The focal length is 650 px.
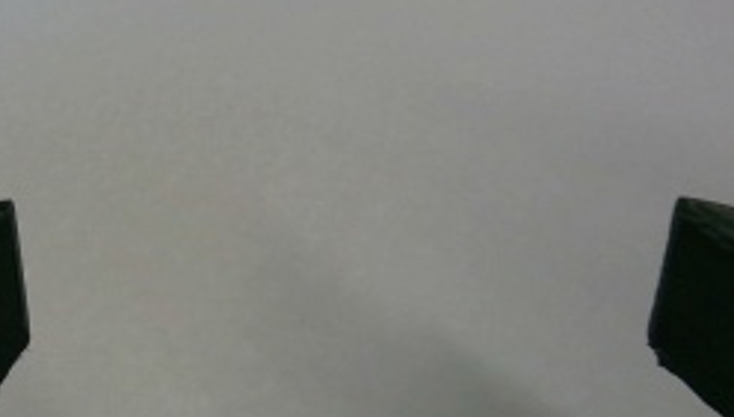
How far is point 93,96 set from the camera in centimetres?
21.4

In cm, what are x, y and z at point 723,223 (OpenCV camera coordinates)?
(4.4, 0.2, 8.7)

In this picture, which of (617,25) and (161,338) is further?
(617,25)

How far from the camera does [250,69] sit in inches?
8.39

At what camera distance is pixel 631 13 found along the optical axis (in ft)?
0.687

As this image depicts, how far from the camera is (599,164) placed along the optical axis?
0.574 ft

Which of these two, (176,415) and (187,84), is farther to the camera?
(187,84)

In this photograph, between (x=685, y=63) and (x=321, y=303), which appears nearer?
(x=321, y=303)

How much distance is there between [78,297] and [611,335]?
129 mm

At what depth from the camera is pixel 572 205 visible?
0.552 ft

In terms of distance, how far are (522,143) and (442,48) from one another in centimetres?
4.7

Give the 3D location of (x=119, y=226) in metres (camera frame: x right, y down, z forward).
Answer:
(-0.071, 0.005, 0.177)

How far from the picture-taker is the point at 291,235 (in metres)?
0.170

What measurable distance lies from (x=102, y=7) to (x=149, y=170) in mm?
101

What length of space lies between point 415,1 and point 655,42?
76mm

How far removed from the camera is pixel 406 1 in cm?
22.6

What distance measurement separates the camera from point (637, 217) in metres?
0.164

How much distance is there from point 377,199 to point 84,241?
0.084 m

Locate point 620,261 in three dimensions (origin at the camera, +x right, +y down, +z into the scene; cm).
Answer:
(5.7, 1.2, 15.7)

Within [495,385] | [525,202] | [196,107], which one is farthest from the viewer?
[196,107]

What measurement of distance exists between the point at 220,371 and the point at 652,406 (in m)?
0.090

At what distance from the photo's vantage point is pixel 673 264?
0.308 ft

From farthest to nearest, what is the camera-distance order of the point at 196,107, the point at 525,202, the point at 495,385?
the point at 196,107
the point at 525,202
the point at 495,385
